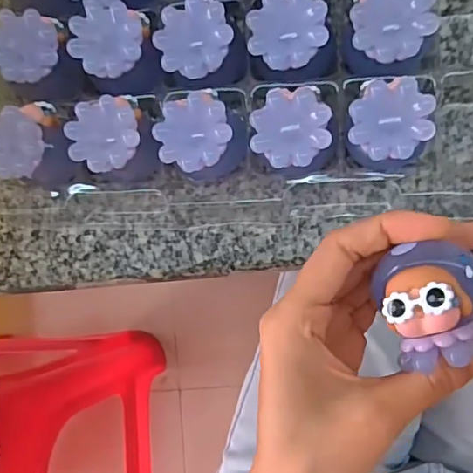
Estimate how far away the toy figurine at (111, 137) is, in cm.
28.1
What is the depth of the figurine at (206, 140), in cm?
27.4
